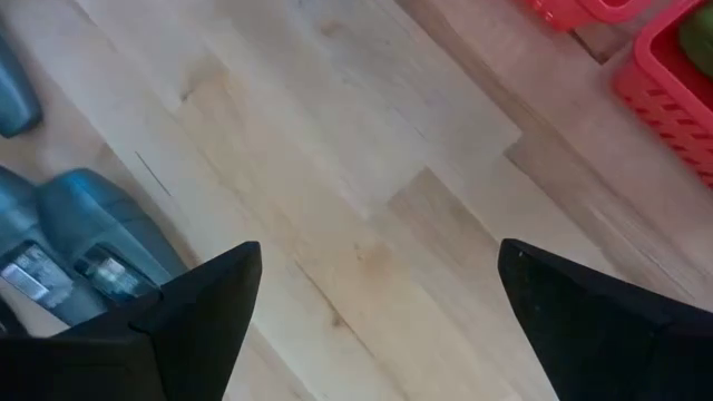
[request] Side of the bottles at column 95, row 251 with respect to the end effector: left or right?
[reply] left
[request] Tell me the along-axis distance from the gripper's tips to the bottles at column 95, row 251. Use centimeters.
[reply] 6.5
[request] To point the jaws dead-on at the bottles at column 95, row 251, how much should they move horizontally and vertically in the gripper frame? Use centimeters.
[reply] left by 14.3, then down by 3.3
